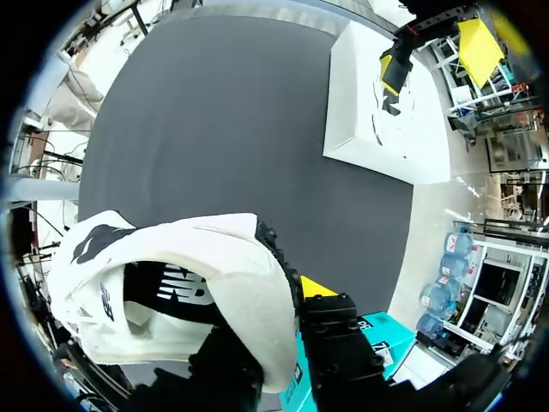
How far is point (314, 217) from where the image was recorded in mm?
380

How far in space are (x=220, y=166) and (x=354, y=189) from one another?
298 millimetres

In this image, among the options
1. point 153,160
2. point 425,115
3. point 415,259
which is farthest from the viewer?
point 415,259

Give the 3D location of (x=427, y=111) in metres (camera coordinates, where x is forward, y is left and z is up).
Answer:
(0.328, -0.389, 0.278)

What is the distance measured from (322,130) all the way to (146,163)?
0.40 meters

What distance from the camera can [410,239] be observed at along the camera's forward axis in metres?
1.44

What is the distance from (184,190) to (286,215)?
0.713 ft

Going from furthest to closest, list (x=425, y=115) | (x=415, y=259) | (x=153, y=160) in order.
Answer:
(x=415, y=259), (x=425, y=115), (x=153, y=160)

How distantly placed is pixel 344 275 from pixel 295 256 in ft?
0.46

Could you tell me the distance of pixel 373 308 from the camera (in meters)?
0.43

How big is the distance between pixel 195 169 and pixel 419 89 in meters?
0.63

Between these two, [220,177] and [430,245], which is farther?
[430,245]

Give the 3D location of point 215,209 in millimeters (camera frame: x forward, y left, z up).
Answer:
(337, 142, 3)

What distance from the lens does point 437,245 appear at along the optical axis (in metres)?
1.57

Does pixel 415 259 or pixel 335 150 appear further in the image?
pixel 415 259

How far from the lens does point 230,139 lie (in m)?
0.34

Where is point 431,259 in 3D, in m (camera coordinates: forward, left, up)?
(1.554, -1.673, -0.563)

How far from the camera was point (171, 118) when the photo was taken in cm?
30.3

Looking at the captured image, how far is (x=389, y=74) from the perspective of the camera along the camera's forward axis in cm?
10.2

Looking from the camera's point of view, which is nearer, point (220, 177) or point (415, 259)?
point (220, 177)

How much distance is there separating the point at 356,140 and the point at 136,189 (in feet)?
1.47

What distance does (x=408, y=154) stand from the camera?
26.0 cm

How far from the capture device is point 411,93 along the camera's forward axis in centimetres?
31.1
